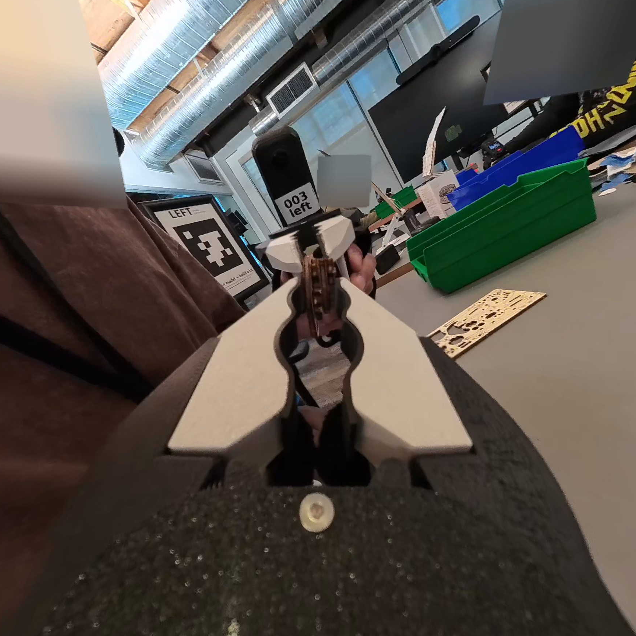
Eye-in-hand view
What's the distance to the punched-out wooden sheet at (491, 316) from the camera position?
[a] 245 millimeters
[b] 401 millimeters
b
quick q: the spot at (435, 458) under 95 millimeters from the cam?
[a] No
[b] Yes
b
What depth does the camera see the spot at (73, 248) at?
[a] 43 millimeters
[b] 136 millimeters
[c] 244 millimeters
[d] 76 millimeters
c
Guess how far the spot at (412, 577) is from the lens.
[a] 88 millimeters
[b] 43 millimeters
b
Need the camera-distance difference: the spot at (399, 233) minus the spot at (611, 340).
[a] 5008 millimeters
[b] 2669 millimeters
[c] 1422 millimeters
[d] 758 millimeters
c
